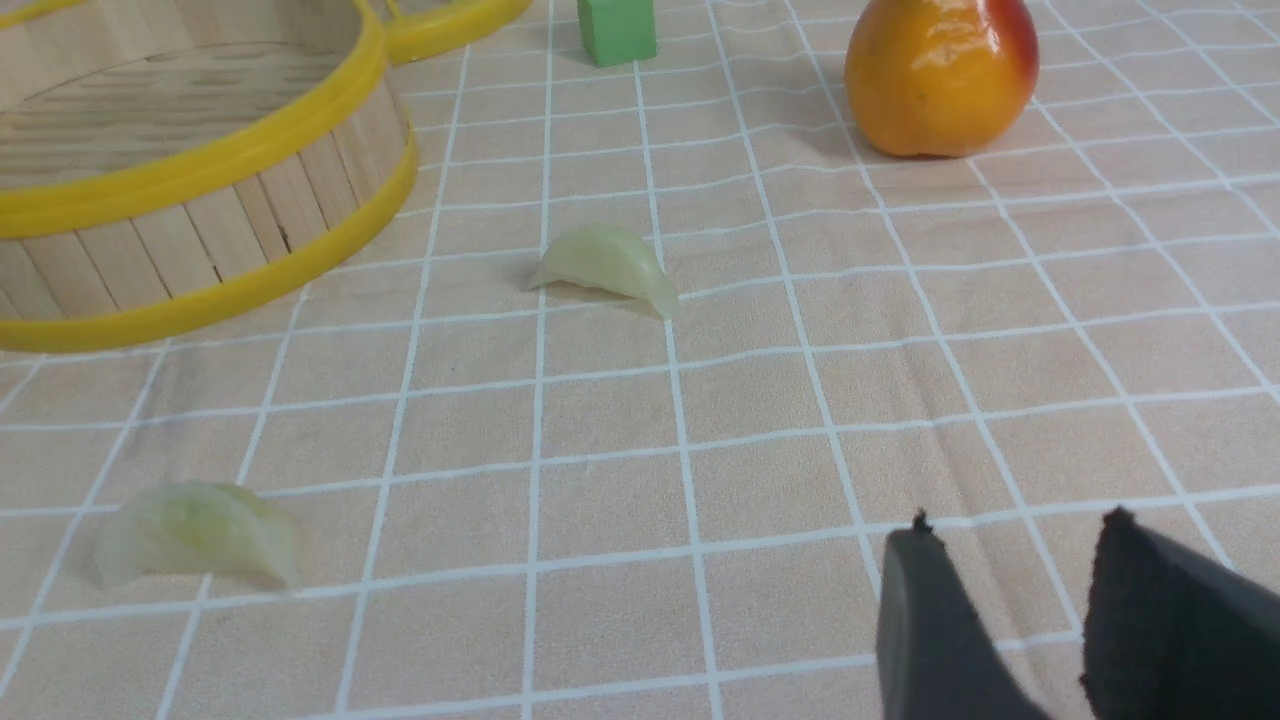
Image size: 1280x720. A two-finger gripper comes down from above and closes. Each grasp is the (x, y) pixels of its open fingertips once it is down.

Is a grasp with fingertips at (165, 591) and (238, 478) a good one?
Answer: Yes

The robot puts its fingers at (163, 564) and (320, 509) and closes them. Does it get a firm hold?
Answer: No

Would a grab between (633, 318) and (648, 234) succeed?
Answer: Yes

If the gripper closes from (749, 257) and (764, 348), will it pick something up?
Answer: No

